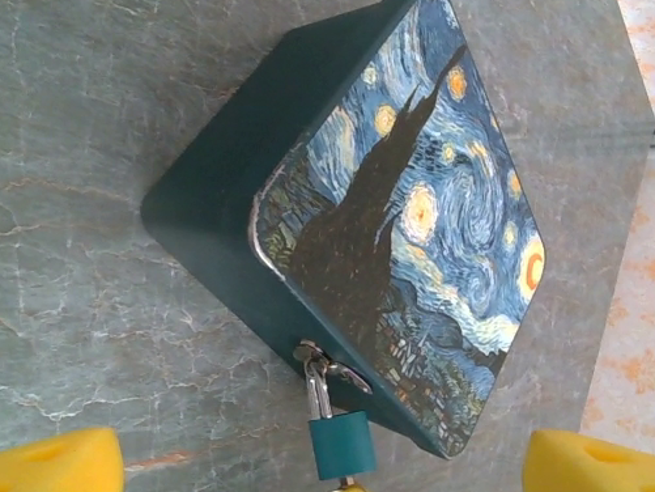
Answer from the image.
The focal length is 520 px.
1. Tell me by how much the surface at column 579, row 270 is farther from the camera than the surface at column 209, row 93. Answer in cm. Leave out the unit.
33.0
2. Tell me by how much the surface at column 480, row 246 is farther from the camera than the surface at column 424, row 83. Answer in cm. Leave out the unit.
4.3
3. Tell me by how much the surface at column 591, row 32 is farther from the camera than the surface at column 445, row 425. Answer in cm. Leave out the unit.
27.3
4. If I drew a straight line from the surface at column 591, row 32 to the surface at column 424, row 83, how long would it be (cm)? Leave out the unit.
40.5
